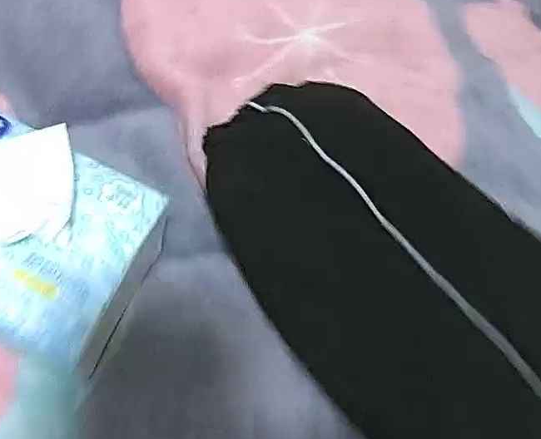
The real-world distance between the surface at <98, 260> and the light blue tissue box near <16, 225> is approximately 0.040 m.
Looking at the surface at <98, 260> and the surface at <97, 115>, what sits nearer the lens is the surface at <98, 260>.
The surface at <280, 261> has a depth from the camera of 0.271 m.
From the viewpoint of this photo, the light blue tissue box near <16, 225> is 0.202 m away.
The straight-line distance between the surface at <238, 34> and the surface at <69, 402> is 0.263 m.
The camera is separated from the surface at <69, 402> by 0.223 m.
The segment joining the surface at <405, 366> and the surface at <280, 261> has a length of 0.086 m.
